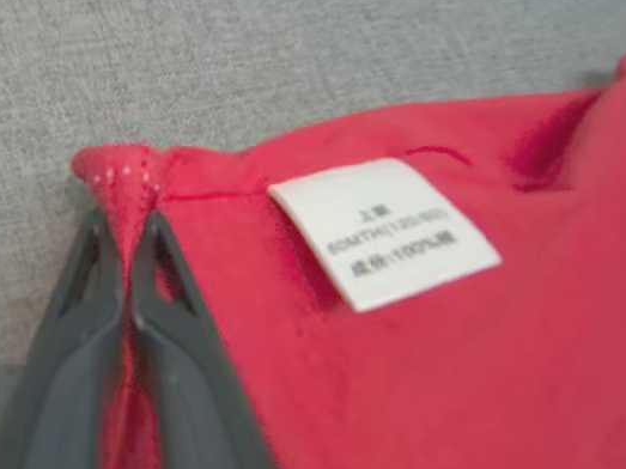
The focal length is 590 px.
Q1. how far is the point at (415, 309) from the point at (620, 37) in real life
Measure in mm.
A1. Just about 135 millimetres.

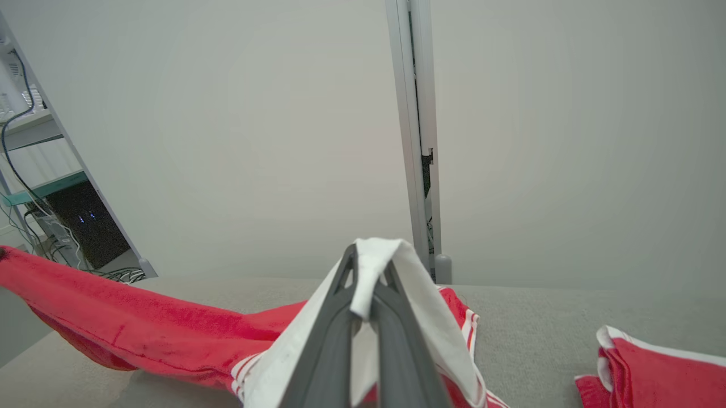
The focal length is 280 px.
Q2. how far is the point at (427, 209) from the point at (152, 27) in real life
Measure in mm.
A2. Just about 723 millimetres.

